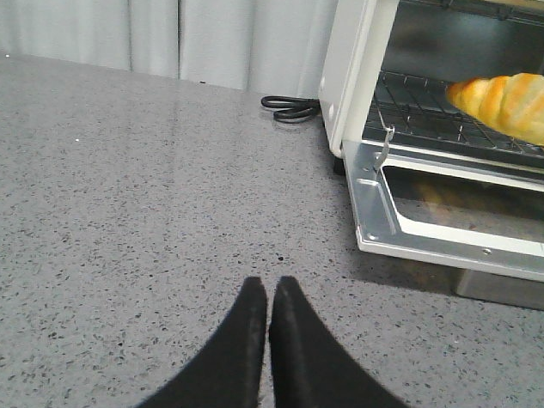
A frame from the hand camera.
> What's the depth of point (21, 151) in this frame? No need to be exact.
I'd say 38 cm.
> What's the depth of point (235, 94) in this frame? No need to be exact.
I'd say 63 cm.
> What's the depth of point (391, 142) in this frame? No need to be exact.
I'd say 41 cm.
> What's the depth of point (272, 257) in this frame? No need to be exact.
I'd say 30 cm.
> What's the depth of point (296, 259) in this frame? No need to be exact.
I'd say 30 cm.
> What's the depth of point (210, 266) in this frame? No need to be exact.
I'd say 28 cm.
